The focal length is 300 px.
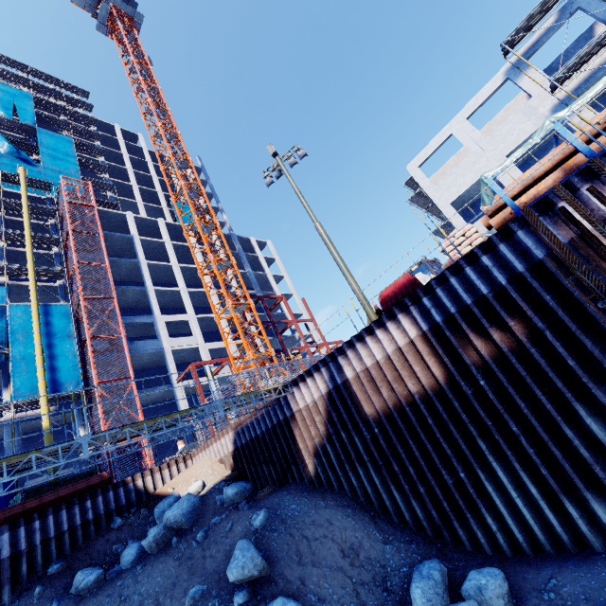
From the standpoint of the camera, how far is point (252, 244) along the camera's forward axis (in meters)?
53.7

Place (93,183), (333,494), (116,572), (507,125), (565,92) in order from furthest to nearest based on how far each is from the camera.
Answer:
(93,183) > (507,125) > (565,92) > (116,572) > (333,494)

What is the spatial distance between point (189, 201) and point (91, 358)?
660 inches

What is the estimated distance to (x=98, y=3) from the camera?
4631 cm

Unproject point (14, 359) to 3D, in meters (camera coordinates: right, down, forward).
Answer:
(-20.83, 4.07, 21.89)

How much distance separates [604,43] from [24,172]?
151ft

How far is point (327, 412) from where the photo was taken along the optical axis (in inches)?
485

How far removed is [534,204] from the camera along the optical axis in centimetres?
778

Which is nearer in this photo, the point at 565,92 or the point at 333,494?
the point at 333,494

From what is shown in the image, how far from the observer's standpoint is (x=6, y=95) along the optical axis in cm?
4081

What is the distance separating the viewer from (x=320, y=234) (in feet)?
46.2

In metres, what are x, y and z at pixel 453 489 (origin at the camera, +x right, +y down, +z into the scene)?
(4.46, 5.53, 9.00)

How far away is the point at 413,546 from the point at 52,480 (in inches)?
826

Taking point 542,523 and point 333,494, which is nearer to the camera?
point 542,523

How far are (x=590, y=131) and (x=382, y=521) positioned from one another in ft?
42.4

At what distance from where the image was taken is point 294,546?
33.4 ft

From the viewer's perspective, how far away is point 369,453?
36.2 feet

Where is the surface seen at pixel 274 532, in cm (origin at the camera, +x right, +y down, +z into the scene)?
(-103, 821, 1083)

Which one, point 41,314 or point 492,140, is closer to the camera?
point 492,140

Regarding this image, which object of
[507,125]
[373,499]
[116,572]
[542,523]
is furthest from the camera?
[507,125]

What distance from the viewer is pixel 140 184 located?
53844mm

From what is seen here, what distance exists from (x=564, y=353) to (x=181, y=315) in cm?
3464

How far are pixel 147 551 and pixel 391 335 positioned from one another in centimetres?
1422
